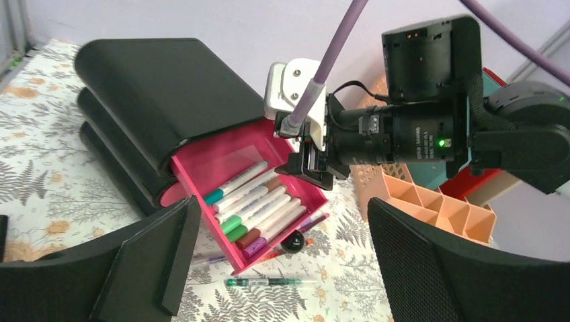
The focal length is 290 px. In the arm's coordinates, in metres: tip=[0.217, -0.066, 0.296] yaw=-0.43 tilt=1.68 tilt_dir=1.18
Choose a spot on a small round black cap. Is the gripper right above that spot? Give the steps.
Small round black cap: at (294, 242)
Going straight down, the gripper lands: below the picture
Error right in the picture ≈ 0.089 m
Error up in the picture ≈ 0.095 m
Picture right, in the arm's axes = (cos(yaw), sin(yaw)) = (cos(-0.43), sin(-0.43)) = (0.909, -0.417)
Picture up, in the arm's axes = (-sin(yaw), cos(yaw)) = (0.417, 0.909)
Move = error right × picture right + error up × picture up = 0.089 × (0.909, -0.417) + 0.095 × (0.417, 0.909) = (0.121, 0.049) m
Target = tip + move = (0.217, -0.066) + (0.121, 0.049) = (0.338, -0.017) m
Length of the move = √(0.121² + 0.049²) = 0.131 m
Lined up (within 0.02 m)? 0.131 ≥ 0.02, so no
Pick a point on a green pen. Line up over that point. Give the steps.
Green pen: at (269, 282)
Going straight down, the gripper lands: below the picture
Error right in the picture ≈ 0.099 m
Error up in the picture ≈ 0.093 m
Picture right, in the arm's axes = (cos(yaw), sin(yaw)) = (cos(-0.43), sin(-0.43)) = (0.909, -0.417)
Picture up, in the arm's axes = (-sin(yaw), cos(yaw)) = (0.417, 0.909)
Move = error right × picture right + error up × picture up = 0.099 × (0.909, -0.417) + 0.093 × (0.417, 0.909) = (0.129, 0.043) m
Target = tip + move = (0.217, -0.066) + (0.129, 0.043) = (0.346, -0.023) m
Length of the move = √(0.129² + 0.043²) = 0.136 m
Already lined up (within 0.02 m)? 0.136 ≥ 0.02, so no
